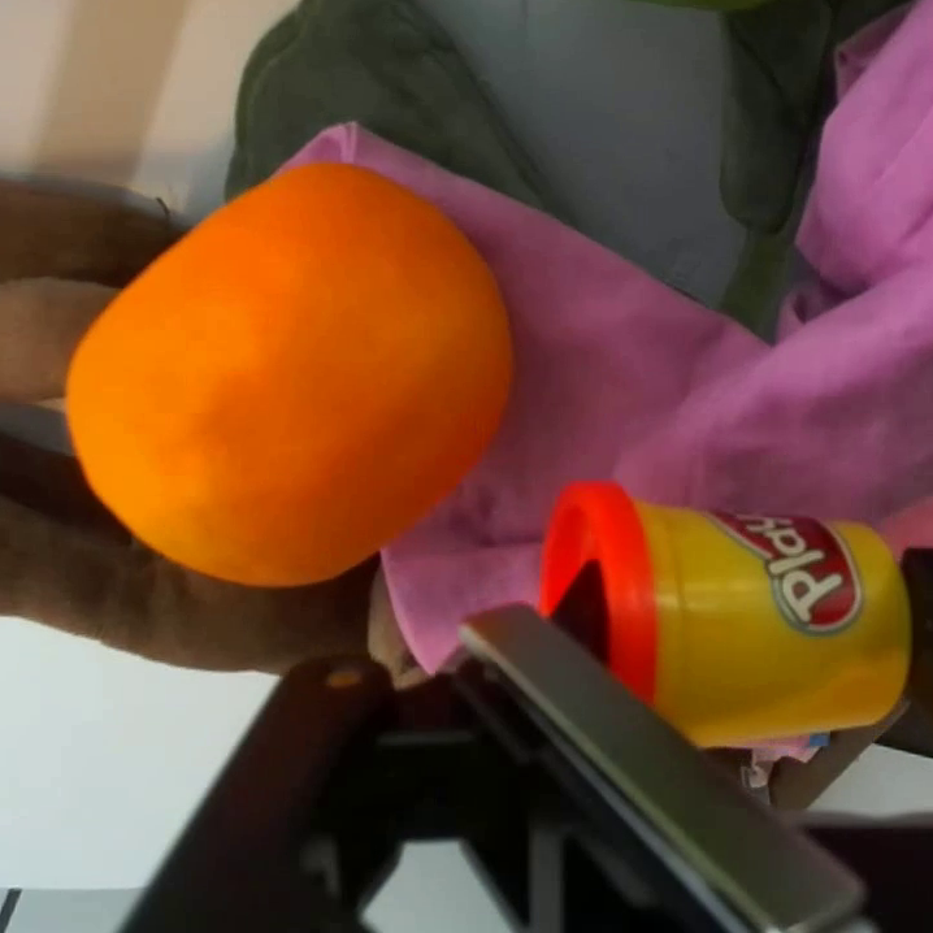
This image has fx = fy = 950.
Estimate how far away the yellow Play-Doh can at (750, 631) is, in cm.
15.2
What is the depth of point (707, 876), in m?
0.076
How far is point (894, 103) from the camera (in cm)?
17.8
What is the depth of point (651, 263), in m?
0.248
